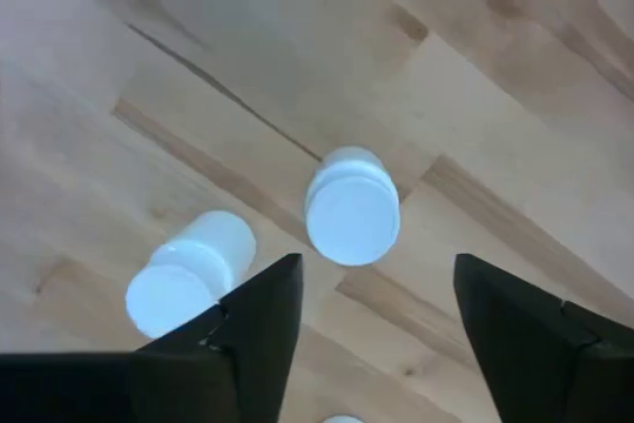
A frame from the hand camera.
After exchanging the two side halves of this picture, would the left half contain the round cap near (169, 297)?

no

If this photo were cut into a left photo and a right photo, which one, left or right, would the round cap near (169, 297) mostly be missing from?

right

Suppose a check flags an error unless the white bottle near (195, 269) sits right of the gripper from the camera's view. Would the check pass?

no

